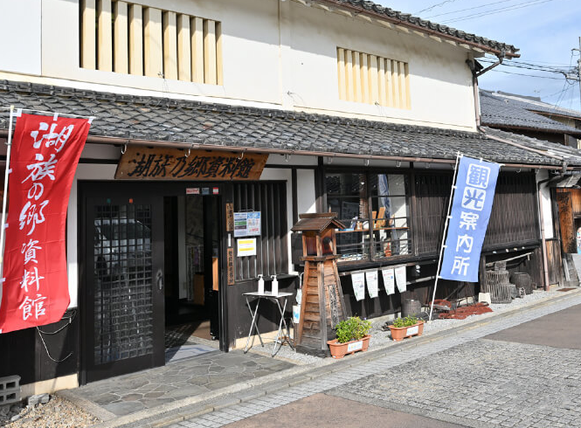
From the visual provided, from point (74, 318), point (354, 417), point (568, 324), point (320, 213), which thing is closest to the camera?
point (354, 417)

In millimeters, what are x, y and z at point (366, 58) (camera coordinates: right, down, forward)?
(1955, -4012, 12689)

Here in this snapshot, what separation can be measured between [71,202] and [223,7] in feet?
16.6

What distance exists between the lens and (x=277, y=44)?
35.4 ft

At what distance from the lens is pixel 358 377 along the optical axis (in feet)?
26.0

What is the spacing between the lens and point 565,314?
1256 cm

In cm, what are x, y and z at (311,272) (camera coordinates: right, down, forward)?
(40, 113, 936)

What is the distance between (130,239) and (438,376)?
5.52m

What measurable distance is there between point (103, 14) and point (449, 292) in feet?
36.1

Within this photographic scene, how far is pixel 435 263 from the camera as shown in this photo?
13184 mm

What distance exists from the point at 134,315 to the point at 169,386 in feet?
4.60

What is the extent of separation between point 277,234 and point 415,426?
17.0ft

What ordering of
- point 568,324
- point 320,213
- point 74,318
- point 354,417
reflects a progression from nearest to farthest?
1. point 354,417
2. point 74,318
3. point 320,213
4. point 568,324

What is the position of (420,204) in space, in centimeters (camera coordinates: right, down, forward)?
(335, -23, 1268)

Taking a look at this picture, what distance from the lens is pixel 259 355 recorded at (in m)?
9.28

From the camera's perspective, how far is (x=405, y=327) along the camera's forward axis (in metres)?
10.2

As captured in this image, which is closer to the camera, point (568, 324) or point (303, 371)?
point (303, 371)

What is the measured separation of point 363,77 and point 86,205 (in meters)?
7.82

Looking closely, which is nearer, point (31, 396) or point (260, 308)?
point (31, 396)

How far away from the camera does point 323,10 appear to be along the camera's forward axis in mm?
11575

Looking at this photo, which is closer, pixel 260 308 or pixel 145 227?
pixel 145 227

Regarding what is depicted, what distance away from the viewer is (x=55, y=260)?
249 inches

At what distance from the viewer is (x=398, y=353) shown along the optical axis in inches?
368
